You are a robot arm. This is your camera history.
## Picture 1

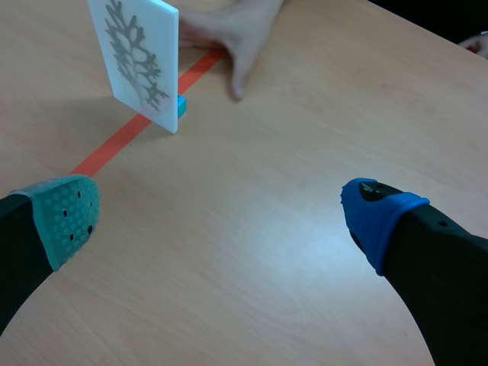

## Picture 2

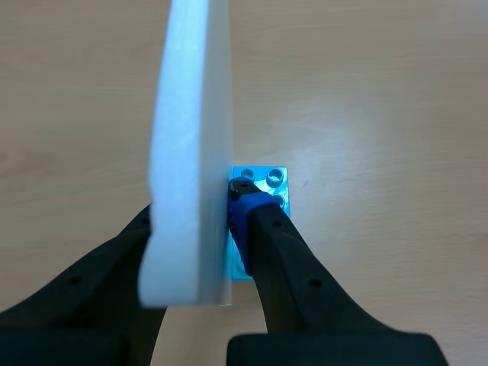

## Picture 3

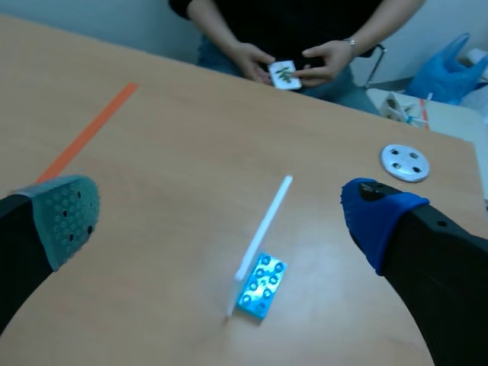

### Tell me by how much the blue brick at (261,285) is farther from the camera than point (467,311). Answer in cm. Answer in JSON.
{"result_cm": 25.9}

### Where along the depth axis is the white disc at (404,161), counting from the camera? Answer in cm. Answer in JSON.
{"result_cm": 46.7}

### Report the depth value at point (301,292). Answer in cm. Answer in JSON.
{"result_cm": 34.2}

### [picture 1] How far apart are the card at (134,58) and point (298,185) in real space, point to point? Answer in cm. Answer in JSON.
{"result_cm": 21.4}

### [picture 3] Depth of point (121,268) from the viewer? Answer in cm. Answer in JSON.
{"result_cm": 33.9}

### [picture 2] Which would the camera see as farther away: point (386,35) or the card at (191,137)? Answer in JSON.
{"result": "point (386,35)"}

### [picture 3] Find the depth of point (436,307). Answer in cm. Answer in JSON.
{"result_cm": 7.3}

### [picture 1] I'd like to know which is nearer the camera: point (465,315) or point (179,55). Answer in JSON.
{"result": "point (465,315)"}

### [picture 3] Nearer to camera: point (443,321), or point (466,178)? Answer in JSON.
{"result": "point (443,321)"}

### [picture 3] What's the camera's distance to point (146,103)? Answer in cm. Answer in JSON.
{"result_cm": 49.4}

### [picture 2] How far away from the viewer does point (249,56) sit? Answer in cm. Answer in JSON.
{"result_cm": 25.9}

